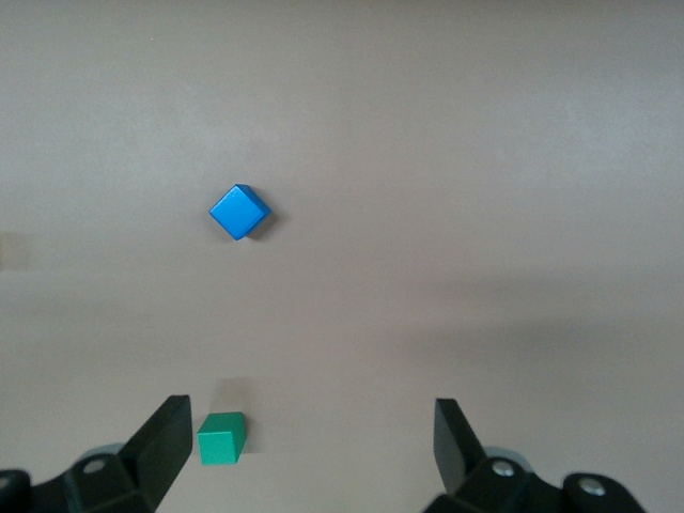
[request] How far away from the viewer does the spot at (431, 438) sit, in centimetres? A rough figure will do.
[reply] Roughly 60 cm from the viewpoint.
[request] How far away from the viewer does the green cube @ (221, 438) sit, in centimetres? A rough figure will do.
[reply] Roughly 56 cm from the viewpoint.
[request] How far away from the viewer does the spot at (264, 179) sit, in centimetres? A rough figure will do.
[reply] Roughly 54 cm from the viewpoint.
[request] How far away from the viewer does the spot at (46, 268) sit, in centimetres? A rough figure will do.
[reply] Roughly 56 cm from the viewpoint.
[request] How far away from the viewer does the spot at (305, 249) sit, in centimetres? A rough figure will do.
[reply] Roughly 55 cm from the viewpoint.
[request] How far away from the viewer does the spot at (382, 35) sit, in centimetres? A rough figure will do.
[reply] Roughly 51 cm from the viewpoint.
